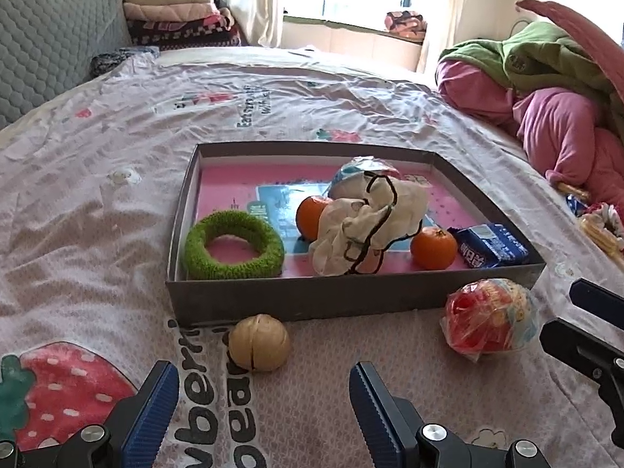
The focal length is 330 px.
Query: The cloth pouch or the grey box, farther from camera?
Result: the grey box
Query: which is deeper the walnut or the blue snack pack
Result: the blue snack pack
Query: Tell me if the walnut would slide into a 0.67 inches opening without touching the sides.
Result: no
